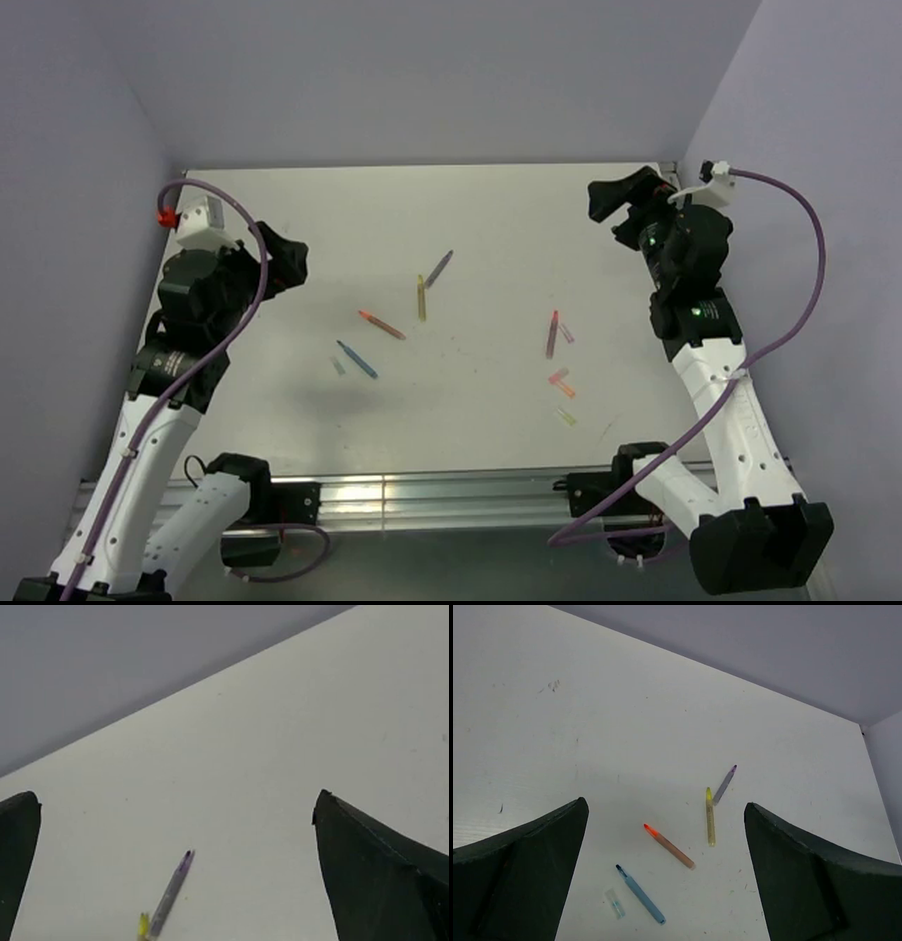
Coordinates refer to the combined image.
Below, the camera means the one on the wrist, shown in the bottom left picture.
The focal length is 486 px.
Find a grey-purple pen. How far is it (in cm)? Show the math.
Pixel: (170, 893)
Edges: (151, 938), (191, 850)
Apparent size = √((191 − 151)² + (938 − 850)²) = 97 px
True size ≈ 10.5 cm
Depth = focal length × true size ÷ apparent size = 486 × 10.5 ÷ 97 = 52.6 cm
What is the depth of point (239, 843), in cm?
52.0
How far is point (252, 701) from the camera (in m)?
0.602
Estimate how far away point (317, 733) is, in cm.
52.2
